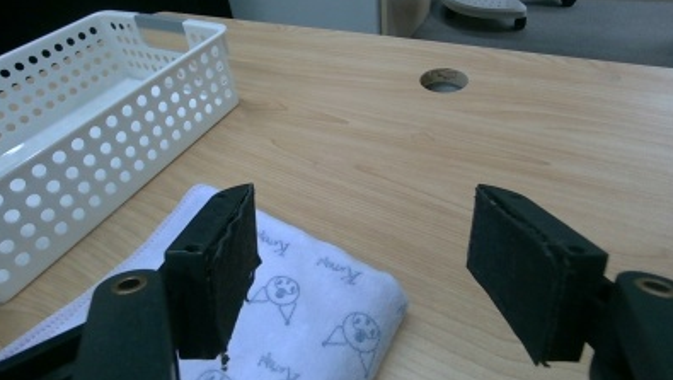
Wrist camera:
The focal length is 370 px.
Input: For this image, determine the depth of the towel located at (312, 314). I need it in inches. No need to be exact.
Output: 8 in
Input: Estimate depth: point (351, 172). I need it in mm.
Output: 308 mm
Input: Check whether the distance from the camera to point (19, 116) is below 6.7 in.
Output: no
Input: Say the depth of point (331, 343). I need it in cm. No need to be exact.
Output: 18 cm
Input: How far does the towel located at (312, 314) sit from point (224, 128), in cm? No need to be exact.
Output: 24 cm
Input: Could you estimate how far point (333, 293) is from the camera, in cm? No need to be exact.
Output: 20 cm
